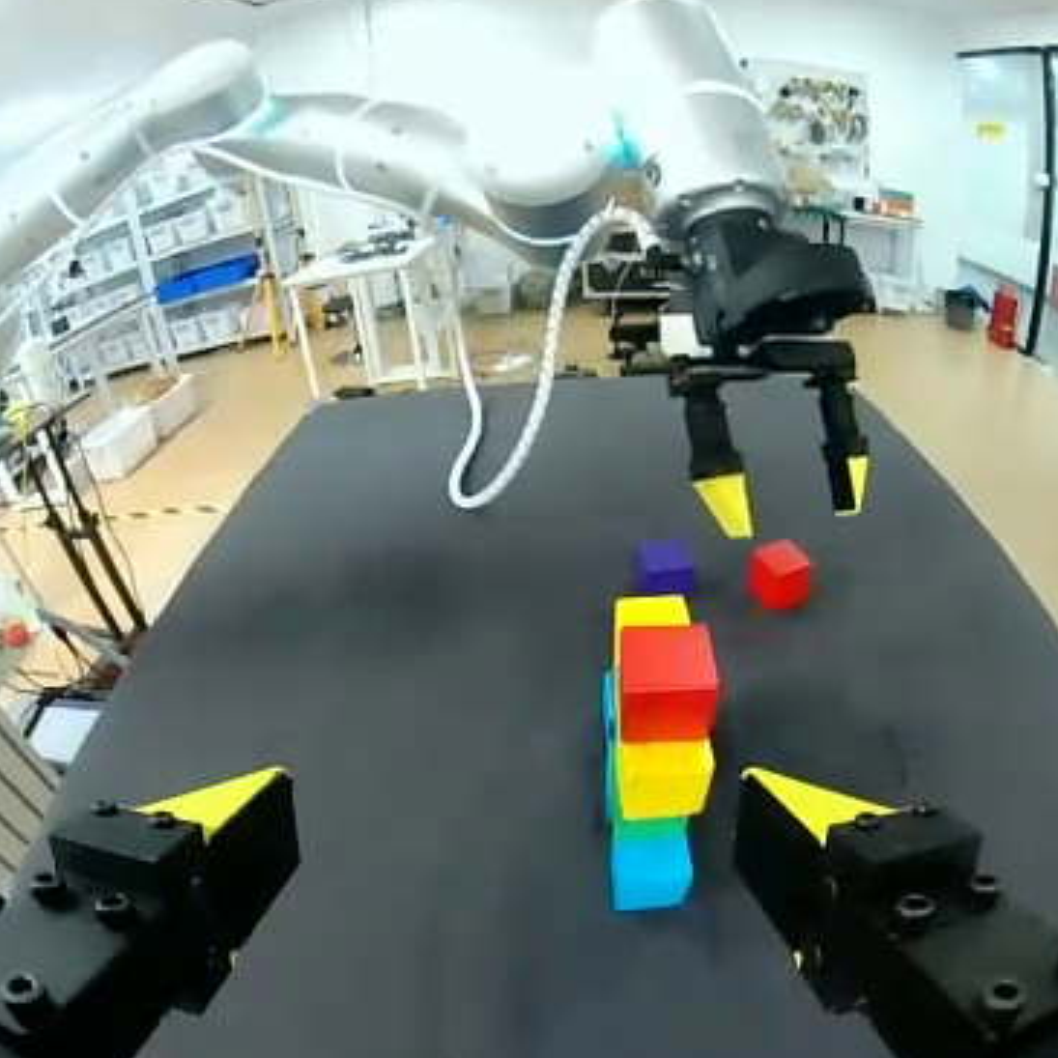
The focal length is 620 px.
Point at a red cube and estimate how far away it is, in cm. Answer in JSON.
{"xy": [671, 671], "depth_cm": 19.2}
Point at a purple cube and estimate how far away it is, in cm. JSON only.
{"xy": [665, 563], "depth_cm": 37.9}
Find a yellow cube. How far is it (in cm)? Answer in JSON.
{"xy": [665, 775], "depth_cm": 19.6}
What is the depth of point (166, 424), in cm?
283.7
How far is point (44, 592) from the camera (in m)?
1.84
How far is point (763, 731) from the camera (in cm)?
30.3
